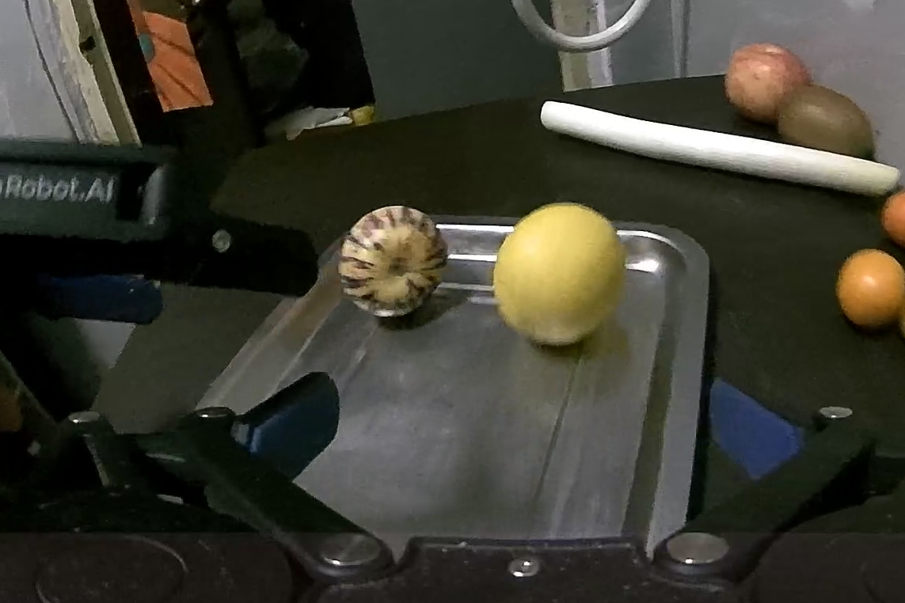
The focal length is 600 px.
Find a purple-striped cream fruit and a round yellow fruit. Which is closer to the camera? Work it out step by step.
Purple-striped cream fruit: at (394, 271), depth ≈ 26.6 cm
Round yellow fruit: at (559, 272), depth ≈ 23.1 cm
Compare the depths: 23.1 < 26.6
Closer: round yellow fruit
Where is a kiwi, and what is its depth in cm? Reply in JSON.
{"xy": [827, 122], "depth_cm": 32.7}
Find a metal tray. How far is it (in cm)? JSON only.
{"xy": [470, 426], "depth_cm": 22.9}
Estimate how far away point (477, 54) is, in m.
1.116
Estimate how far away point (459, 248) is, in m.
0.324
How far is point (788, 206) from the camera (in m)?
0.322
